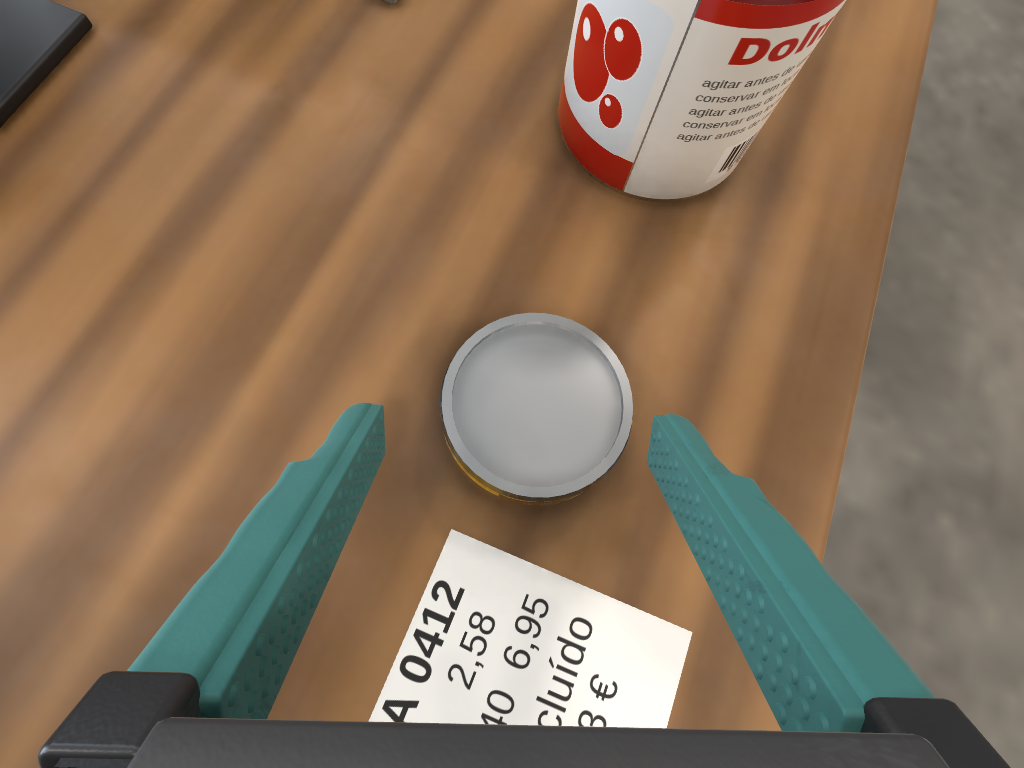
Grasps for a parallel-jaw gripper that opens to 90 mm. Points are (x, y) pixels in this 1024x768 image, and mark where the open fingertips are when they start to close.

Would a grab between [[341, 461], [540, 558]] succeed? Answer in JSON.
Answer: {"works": false, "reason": "slips"}

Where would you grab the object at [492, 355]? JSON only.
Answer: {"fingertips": [[436, 376], [630, 454]]}

